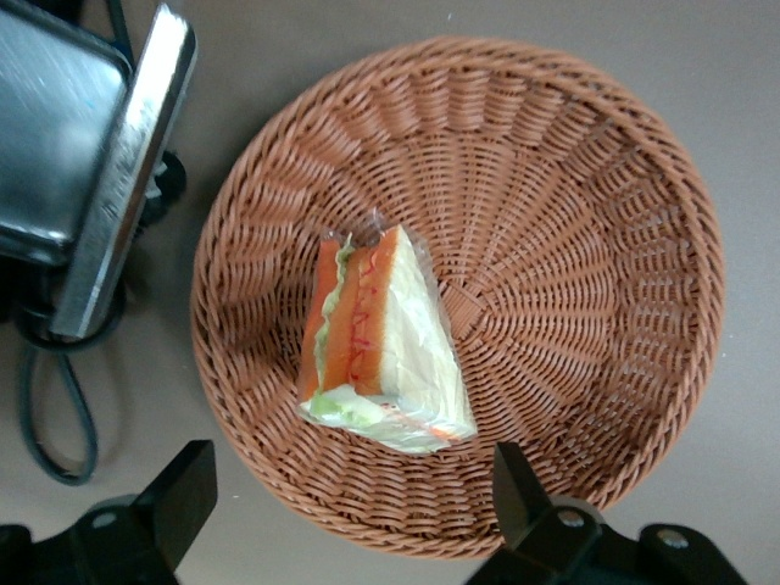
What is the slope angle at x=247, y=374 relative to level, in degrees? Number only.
60
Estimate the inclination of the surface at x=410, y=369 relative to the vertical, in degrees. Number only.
22
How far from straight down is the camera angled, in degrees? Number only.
11
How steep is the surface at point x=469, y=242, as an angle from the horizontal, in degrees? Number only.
2
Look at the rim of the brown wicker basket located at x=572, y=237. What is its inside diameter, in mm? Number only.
272
